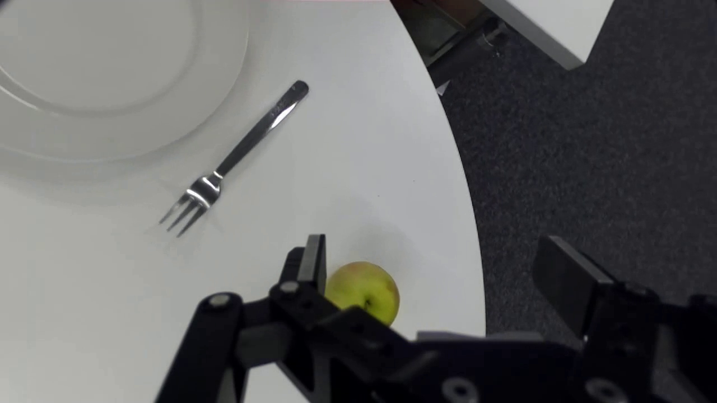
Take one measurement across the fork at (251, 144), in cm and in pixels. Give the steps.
Real span ≈ 18.7 cm
Opposite edges: (167, 229), (308, 88)
Apparent span = √((308 - 167)² + (229 - 88)²) = 199 px
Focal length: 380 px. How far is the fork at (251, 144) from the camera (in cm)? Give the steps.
Depth = focal length · real span / apparent span = 380 · 18.7 / 199 = 35.7 cm
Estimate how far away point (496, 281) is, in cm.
125.1
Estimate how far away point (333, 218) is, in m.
0.39
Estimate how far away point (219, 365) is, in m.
0.08
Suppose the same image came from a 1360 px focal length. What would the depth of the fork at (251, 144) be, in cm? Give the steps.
Depth = focal length · real span / apparent span = 1360 · 18.7 / 199 = 127.8 cm
